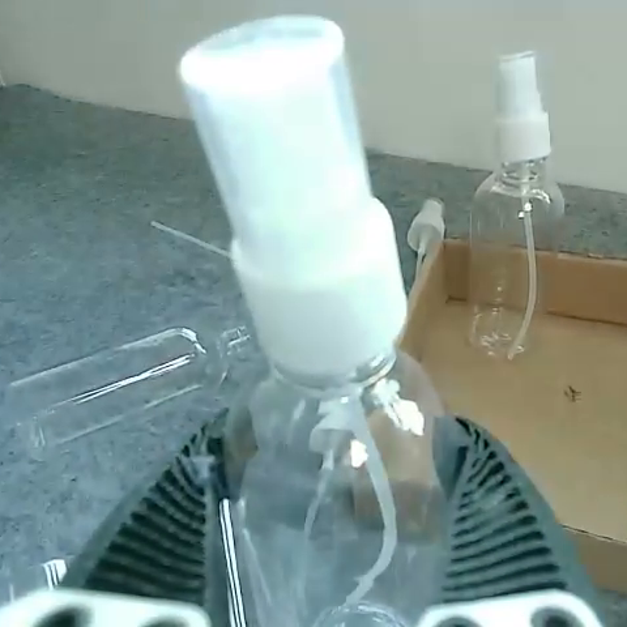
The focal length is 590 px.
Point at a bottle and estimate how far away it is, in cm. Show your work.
Pixel: (519, 203)
Edges: (475, 197), (562, 213)
Apparent size = sqrt((562 - 475)^2 + (213 - 197)^2) = 88 px
Physical size ≈ 3.9 cm
Depth = focal length * physical size / apparent size = 590 * 3.9 / 88 = 26.1 cm
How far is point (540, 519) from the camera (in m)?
0.090
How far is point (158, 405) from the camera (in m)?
0.298
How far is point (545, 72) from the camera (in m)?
0.398
